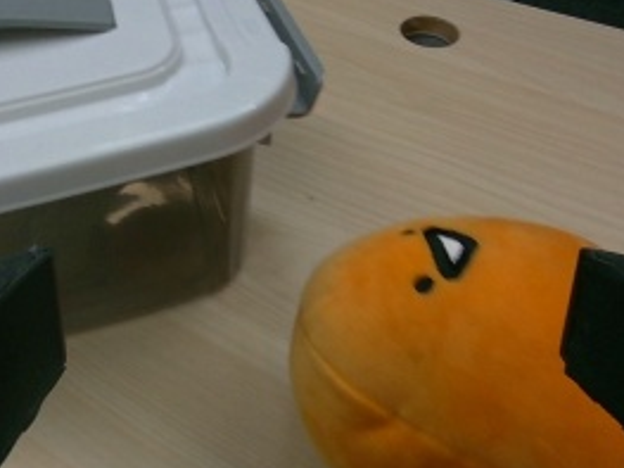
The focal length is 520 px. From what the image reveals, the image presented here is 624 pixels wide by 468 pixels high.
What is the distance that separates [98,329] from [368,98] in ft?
0.813

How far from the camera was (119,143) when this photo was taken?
155 millimetres

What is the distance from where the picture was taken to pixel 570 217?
324 millimetres

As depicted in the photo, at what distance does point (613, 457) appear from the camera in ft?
0.445

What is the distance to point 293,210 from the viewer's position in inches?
12.41

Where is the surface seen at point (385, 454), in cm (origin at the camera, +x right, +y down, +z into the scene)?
(2.1, 6.5, 15.6)

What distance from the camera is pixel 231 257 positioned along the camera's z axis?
27.9 cm

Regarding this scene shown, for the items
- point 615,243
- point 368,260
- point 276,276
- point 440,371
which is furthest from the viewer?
point 615,243

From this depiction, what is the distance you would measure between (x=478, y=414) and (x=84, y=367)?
0.187 meters

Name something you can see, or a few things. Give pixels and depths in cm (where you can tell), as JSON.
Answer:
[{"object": "plush", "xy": [454, 359], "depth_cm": 15.1}, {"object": "grey latch", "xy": [293, 43]}]

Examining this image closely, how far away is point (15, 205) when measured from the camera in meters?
0.152

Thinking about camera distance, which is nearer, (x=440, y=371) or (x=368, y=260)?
(x=440, y=371)

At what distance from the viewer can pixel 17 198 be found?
151 millimetres

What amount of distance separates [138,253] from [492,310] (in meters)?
0.175

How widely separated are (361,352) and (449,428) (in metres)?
0.032

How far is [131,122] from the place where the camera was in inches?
6.35

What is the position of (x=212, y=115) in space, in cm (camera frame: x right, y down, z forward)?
(-3.2, -3.8, 16.3)

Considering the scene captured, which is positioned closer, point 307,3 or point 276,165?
point 276,165
